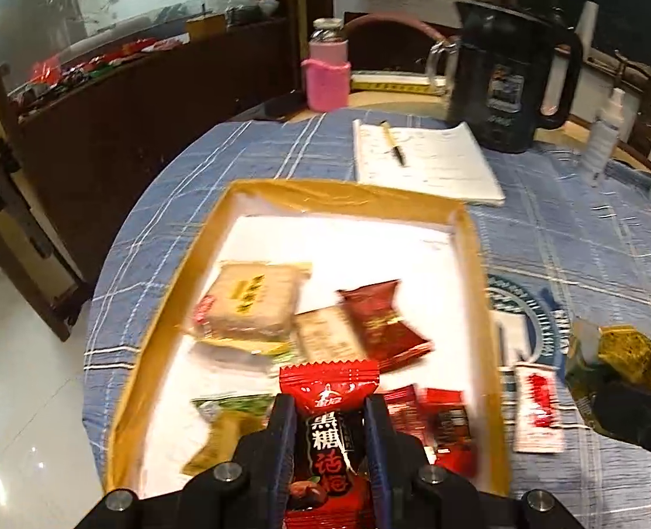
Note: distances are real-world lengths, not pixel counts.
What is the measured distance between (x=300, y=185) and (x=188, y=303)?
15.2cm

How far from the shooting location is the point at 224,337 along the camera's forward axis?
0.229 m

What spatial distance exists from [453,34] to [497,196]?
1.483m

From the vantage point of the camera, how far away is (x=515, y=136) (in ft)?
1.562

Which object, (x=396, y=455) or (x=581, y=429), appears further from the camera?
(x=581, y=429)

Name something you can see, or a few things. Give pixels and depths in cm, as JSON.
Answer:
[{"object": "blue checked tablecloth", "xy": [623, 258], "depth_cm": 33.7}, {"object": "glossy red plum-candy packet", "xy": [329, 445], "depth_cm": 10.3}, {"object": "shallow yellow-rimmed cardboard tray", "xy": [478, 304], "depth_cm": 25.1}]

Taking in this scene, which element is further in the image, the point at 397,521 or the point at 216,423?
the point at 216,423

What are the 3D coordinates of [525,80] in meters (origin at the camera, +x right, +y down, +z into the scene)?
(0.284, -0.278, 0.415)

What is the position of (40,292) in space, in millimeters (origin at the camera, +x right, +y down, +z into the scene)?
(-1071, 61, 1039)

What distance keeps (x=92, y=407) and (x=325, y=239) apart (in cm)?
26.3

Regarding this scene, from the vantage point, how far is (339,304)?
0.278 meters

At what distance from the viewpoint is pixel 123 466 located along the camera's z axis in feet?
0.533

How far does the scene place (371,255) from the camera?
0.322 metres

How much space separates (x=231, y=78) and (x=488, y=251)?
1357 millimetres

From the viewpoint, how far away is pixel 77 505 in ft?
2.403

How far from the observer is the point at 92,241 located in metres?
1.128

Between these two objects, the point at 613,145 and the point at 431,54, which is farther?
the point at 431,54

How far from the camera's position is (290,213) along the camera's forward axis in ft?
1.172
